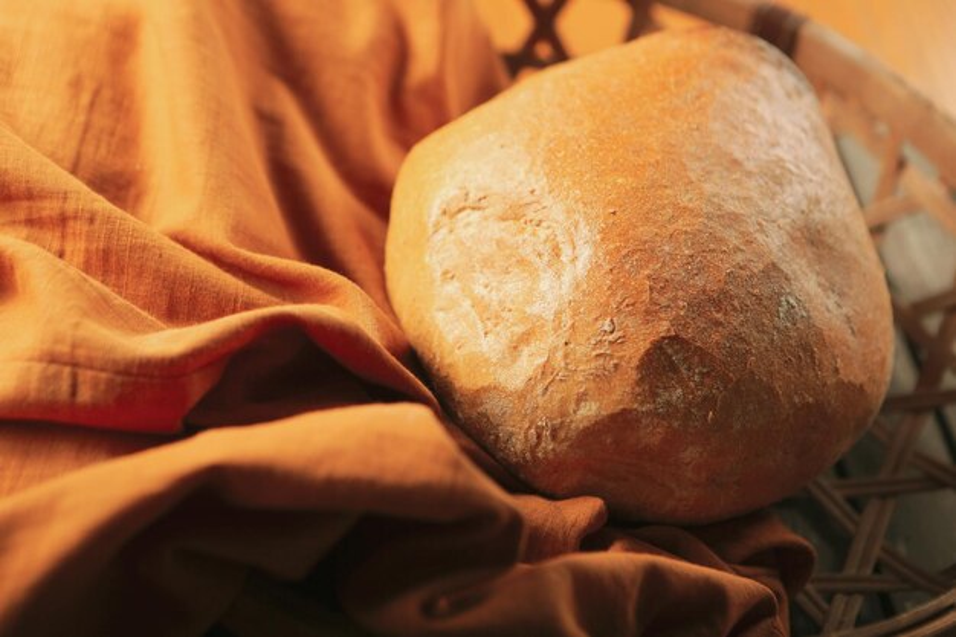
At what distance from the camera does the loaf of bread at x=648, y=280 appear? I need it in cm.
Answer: approx. 46.7 cm
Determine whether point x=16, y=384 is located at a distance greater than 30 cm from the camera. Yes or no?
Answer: yes
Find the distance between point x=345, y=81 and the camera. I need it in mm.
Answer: approx. 585 mm
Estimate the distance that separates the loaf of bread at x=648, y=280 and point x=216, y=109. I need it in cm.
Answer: approx. 18.0 cm
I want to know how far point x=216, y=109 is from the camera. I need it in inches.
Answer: approx. 20.9 in
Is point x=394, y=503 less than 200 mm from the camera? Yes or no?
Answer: no
